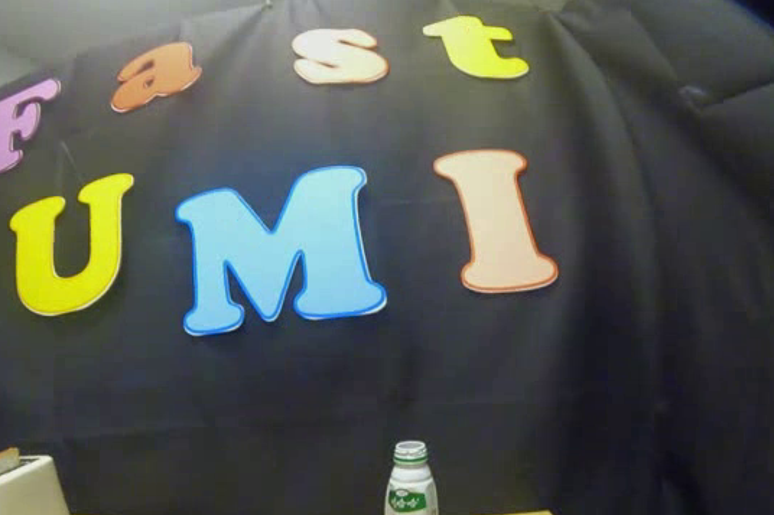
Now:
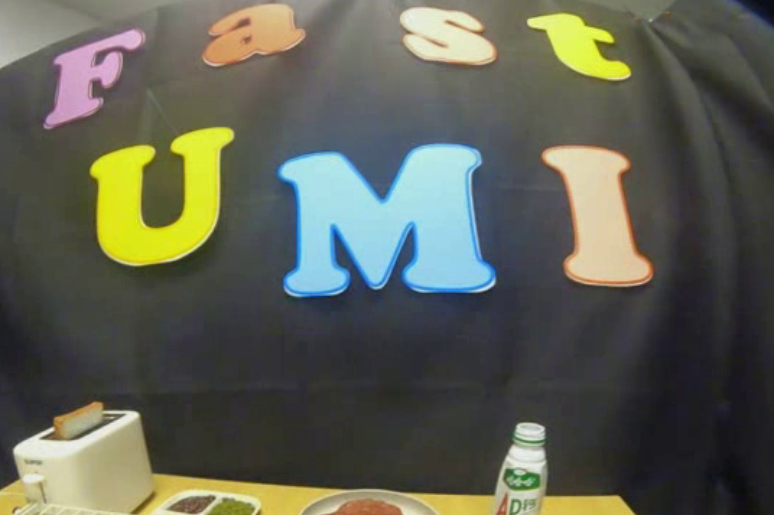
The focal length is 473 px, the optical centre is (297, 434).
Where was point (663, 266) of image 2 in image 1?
[569, 263]
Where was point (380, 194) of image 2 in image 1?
[269, 225]
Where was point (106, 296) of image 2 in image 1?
[27, 346]
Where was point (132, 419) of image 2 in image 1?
[44, 462]
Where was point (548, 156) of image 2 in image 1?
[439, 165]
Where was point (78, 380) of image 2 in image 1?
[6, 429]
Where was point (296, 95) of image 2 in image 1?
[193, 134]
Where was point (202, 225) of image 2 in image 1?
[107, 272]
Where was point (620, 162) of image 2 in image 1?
[516, 161]
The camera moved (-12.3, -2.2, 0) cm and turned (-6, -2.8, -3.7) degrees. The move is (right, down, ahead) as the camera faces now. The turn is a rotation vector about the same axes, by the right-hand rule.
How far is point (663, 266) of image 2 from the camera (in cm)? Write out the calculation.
Match in image 1: (569, 263)
Lens distortion: too large to triangulate
Depth ≈ 58.6 cm
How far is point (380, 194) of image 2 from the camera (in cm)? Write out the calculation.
Match in image 1: (269, 225)
Lens distortion: too large to triangulate
Depth ≈ 69.3 cm
